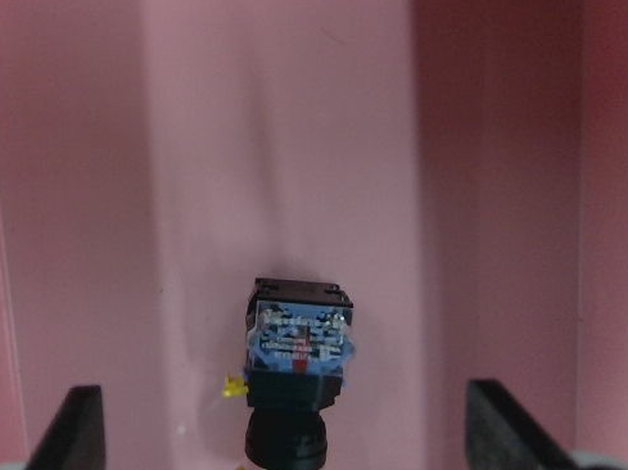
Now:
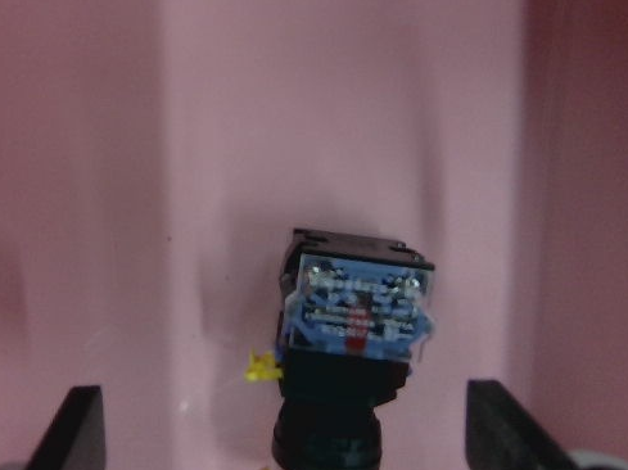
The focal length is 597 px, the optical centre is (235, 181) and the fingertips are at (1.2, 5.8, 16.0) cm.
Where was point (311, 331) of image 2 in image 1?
[267, 357]
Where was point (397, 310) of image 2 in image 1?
[328, 338]
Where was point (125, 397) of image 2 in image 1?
[128, 415]
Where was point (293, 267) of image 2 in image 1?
[253, 309]
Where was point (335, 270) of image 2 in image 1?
[282, 311]
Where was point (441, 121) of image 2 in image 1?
[360, 193]
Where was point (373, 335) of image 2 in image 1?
[311, 357]
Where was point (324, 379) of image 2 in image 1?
[278, 392]
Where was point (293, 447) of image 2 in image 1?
[259, 445]
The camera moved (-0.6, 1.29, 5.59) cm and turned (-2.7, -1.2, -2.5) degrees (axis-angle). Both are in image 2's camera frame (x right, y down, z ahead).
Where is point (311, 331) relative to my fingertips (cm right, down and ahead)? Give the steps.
In image 1: (267, 357)
Lens distortion: small
With the camera's turn undone = (267, 357) rotated by (2.7, 1.2, 2.5) degrees = (272, 328)
Disparity in x = 272 − 311 = -39 px
Pixels from centre = 272 − 235 = 37 px
Depth = (focal length × move right − pixels from centre × move ahead) / disparity = (597 × (-0.6) − 37 × 5.59) / (-39) = (-358.2 − 206.83) / (-39) = -565.03 / (-39) = 14.5 cm
Right of the camera = (x − centre x) × depth / focal length = (311 − 235) × 14.5 / 597 = 1.8 cm
Down from the camera = (y − centre y) × depth / focal length = (331 − 181) × 14.5 / 597 = 3.6 cm
Offset = (right, down, depth) − fingertips = (1.8, 3.6, 14.5) − (1.2, 5.8, 16.0) = (0.6, -2.2, -1.5) cm
Between the fingers? no
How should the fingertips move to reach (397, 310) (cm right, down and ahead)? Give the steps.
In image 1: (328, 338)
Lens distortion: small
With the camera's turn undone = (328, 338) rotated by (2.7, 1.2, 2.5) degrees = (333, 313)
Disparity in x = 333 − 397 = -64 px
Pixels from centre = 333 − 235 = 98 px
Depth = (focal length × move right − pixels from centre × move ahead) / disparity = (597 × (-0.6) − 98 × 5.59) / (-64) = (-358.2 − 547.82) / (-64) = -906.02 / (-64) = 14.2 cm
Right of the camera = (x − centre x) × depth / focal length = (397 − 235) × 14.2 / 597 = 3.9 cm
Down from the camera = (y − centre y) × depth / focal length = (310 − 181) × 14.2 / 597 = 3.1 cm
Offset = (right, down, depth) − fingertips = (3.9, 3.1, 14.2) − (1.2, 5.8, 16.0) = (2.7, -2.7, -1.8) cm
Between the fingers? no
